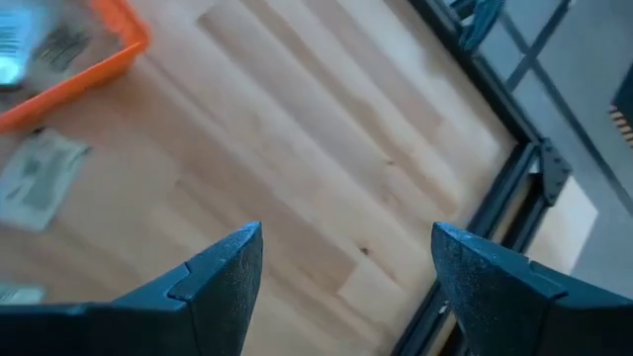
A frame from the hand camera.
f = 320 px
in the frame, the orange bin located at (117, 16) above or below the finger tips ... above
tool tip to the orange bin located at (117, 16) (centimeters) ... 20.1
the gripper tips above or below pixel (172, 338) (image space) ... above
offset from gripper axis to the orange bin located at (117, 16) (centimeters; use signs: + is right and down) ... (-13.7, -8.1)
